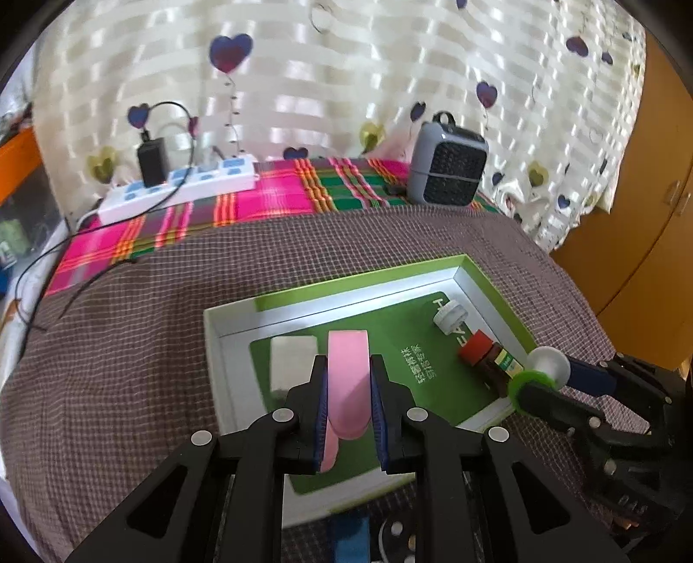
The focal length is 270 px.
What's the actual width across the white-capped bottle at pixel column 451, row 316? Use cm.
~2.7 cm
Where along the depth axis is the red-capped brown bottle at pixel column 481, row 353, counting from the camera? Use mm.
~182 mm
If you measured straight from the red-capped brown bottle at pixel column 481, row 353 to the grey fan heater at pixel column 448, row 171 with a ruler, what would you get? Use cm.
~25.5 cm
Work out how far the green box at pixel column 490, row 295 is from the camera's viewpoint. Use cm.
~22.6 cm
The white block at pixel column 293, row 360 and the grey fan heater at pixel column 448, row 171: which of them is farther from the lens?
The grey fan heater
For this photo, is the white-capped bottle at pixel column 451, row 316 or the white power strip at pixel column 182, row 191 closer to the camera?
The white-capped bottle
